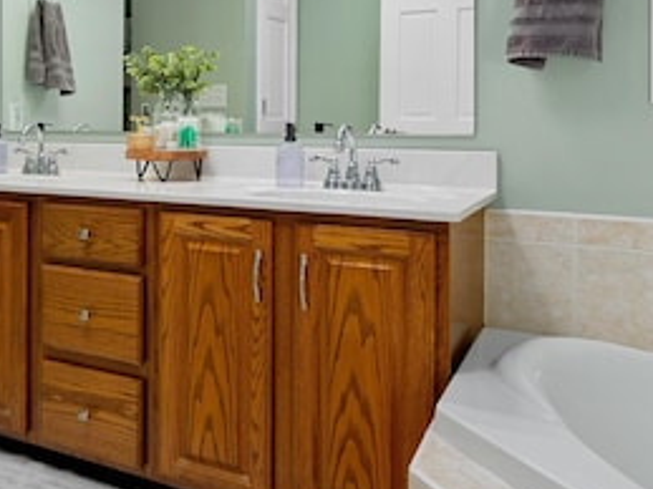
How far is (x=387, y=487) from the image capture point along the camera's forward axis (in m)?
1.85

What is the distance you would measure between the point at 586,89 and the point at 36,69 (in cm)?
188

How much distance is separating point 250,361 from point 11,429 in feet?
2.83

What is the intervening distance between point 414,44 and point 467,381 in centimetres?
102

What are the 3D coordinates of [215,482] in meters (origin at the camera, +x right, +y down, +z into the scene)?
(-0.30, 0.60, 2.01)

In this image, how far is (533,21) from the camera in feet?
6.76

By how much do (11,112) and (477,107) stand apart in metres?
1.74

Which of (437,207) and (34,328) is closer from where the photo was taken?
(437,207)

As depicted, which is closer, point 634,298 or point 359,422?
point 359,422

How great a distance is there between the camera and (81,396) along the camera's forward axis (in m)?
2.13

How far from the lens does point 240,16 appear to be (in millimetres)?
2463

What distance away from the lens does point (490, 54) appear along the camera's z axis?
2.24 metres

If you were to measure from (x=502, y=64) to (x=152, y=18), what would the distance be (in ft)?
3.82

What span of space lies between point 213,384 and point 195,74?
3.59 ft

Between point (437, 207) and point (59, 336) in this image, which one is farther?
point (59, 336)

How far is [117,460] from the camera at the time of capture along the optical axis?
212 centimetres

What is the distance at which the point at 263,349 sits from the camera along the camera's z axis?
1.92 metres

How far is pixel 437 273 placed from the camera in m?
1.76

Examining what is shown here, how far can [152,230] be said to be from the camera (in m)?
1.99

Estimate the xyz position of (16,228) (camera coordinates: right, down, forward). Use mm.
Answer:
(-926, -39, 2153)

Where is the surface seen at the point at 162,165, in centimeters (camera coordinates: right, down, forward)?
(-53, -25, 241)
